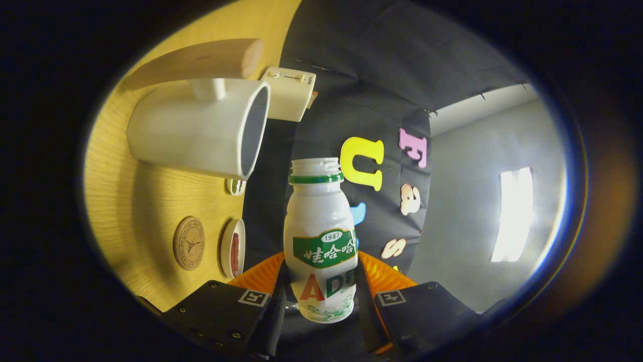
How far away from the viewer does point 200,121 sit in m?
0.080

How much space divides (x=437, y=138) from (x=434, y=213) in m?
1.764

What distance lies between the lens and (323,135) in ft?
3.079

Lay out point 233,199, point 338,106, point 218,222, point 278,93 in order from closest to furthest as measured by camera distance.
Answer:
point 218,222 → point 278,93 → point 233,199 → point 338,106

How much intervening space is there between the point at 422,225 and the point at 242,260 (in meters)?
1.401

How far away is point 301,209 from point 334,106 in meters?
1.089

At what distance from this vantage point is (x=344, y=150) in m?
0.990

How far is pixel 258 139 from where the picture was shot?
0.167 m

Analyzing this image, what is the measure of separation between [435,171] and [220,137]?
10.537ft

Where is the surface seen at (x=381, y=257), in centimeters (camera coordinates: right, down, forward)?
(41.3, 59.8, 107.3)

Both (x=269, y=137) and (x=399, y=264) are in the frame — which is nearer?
(x=269, y=137)

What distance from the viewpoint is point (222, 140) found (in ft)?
0.296

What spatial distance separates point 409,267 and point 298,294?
1.556 m

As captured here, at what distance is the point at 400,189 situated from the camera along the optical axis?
115.6cm

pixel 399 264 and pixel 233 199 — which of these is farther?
pixel 399 264

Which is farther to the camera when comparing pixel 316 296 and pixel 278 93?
pixel 278 93

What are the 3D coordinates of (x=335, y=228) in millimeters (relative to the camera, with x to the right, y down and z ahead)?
(6, 29, 98)

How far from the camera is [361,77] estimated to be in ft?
3.388

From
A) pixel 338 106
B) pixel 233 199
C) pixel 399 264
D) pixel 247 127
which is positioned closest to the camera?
pixel 247 127

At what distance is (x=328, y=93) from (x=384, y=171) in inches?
29.50

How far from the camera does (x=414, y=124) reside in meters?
1.314

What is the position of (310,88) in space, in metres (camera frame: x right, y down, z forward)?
(-0.047, -0.350, 0.422)

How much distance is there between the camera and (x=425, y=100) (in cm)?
129.3
